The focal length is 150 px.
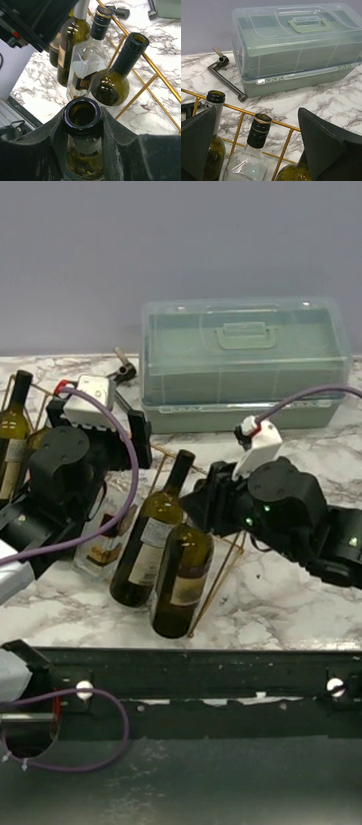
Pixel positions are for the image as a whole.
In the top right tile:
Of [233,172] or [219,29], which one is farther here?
[219,29]

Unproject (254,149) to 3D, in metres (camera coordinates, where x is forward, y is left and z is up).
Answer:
(0.224, 0.026, -0.090)

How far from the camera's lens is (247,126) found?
44.5cm

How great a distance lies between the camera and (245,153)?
23.0 cm

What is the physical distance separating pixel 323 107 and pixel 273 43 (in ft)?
0.969

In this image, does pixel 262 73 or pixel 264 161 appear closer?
pixel 264 161

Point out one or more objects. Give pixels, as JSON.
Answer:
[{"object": "capped clear bottle", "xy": [259, 130]}]

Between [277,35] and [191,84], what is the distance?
1.121ft

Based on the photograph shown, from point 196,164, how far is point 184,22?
532mm

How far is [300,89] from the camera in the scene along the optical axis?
21.69 inches

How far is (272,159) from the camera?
0.401 meters

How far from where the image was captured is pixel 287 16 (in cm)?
42.8

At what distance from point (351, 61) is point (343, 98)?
0.457ft

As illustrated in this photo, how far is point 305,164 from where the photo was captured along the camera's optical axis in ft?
0.724

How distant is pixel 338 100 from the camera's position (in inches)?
21.53

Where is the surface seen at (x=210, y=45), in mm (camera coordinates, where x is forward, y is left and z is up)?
(577, 245, 180)

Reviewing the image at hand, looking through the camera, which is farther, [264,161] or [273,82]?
[273,82]

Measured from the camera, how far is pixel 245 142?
0.415 m
